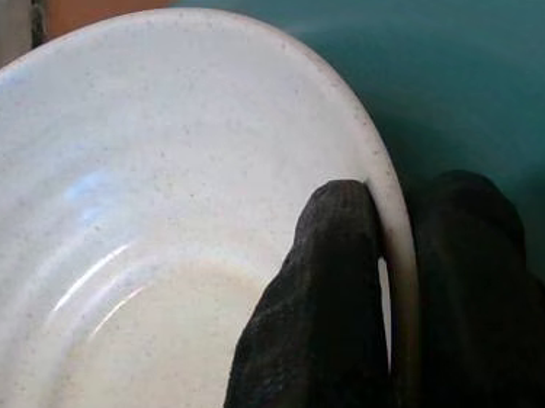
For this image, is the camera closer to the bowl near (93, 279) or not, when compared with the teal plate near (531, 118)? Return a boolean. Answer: false
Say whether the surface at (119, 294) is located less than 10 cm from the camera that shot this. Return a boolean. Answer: false
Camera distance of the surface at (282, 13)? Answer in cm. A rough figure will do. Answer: 19 cm
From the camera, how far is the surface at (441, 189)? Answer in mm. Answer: 84 mm
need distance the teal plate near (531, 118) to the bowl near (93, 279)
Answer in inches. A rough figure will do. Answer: 5 in
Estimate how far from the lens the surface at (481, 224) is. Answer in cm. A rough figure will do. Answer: 7 cm
